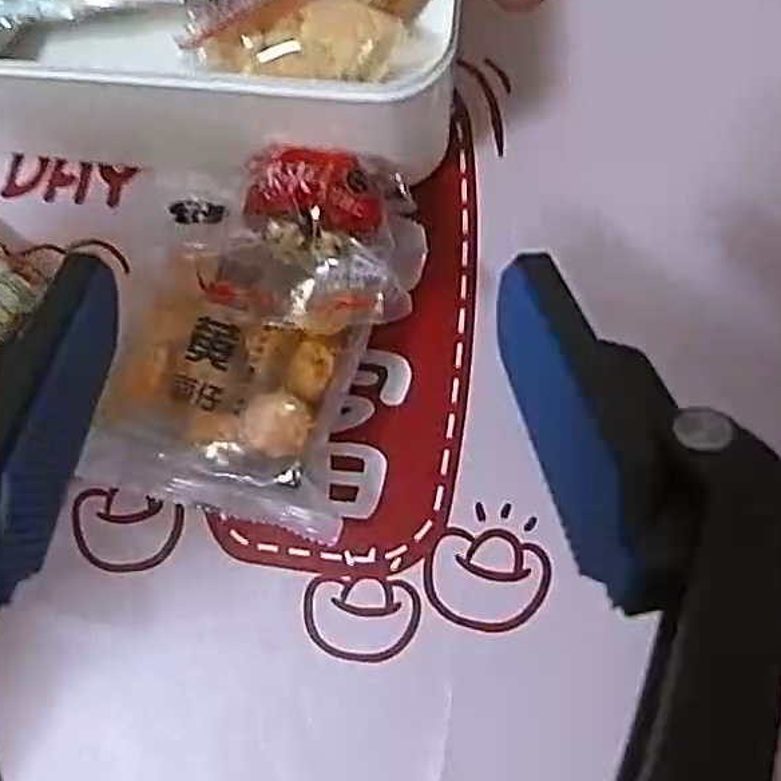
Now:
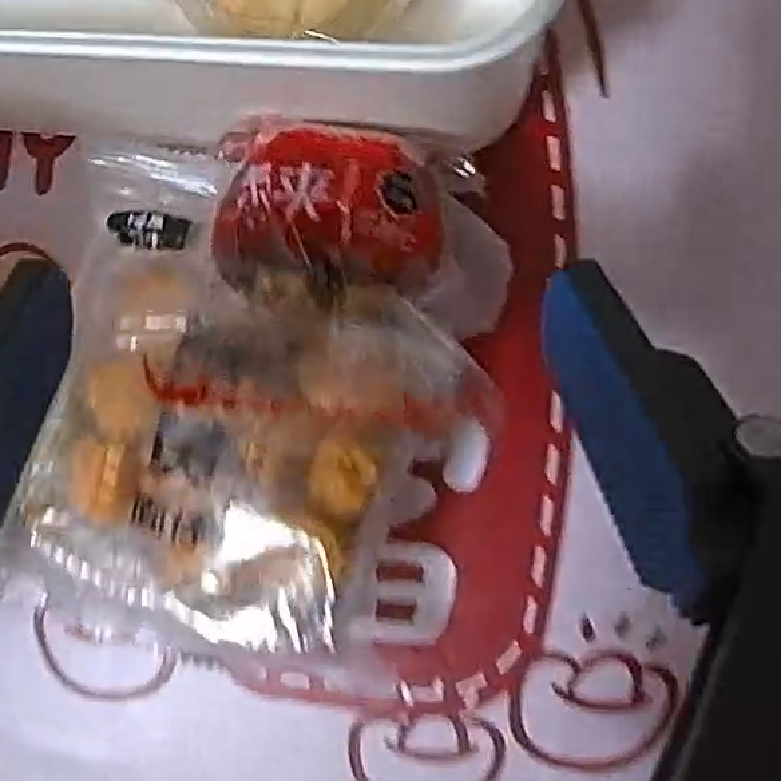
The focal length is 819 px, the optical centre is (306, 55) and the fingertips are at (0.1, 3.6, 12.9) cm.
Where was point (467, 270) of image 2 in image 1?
[397, 244]
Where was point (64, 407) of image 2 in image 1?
[122, 354]
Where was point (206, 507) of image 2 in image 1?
[222, 382]
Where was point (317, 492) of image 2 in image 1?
[295, 378]
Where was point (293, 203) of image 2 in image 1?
[293, 183]
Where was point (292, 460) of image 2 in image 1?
[280, 354]
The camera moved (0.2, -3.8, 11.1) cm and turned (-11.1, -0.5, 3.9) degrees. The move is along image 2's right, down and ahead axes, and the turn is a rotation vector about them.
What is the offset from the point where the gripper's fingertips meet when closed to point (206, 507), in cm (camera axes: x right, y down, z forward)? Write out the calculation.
Same point in image 1: (222, 382)
Lens distortion: too large to triangulate
Estimated depth ≈ 15.2 cm
Right of the camera ≈ -2.1 cm
Down from the camera ≈ 9.5 cm
Offset = (right, down, depth) - fingertips = (-2.1, 9.5, 15.2) - (0.1, 3.6, 12.9) = (-2.2, 5.9, 2.3) cm
Between the fingers? no
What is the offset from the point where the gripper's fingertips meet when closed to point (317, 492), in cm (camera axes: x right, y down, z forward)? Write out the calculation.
Same point in image 1: (295, 378)
Lens distortion: too large to triangulate
Estimated depth ≈ 15.1 cm
Right of the camera ≈ 0.2 cm
Down from the camera ≈ 9.0 cm
Offset = (right, down, depth) - fingertips = (0.2, 9.0, 15.1) - (0.1, 3.6, 12.9) = (0.1, 5.4, 2.2) cm
Between the fingers? no
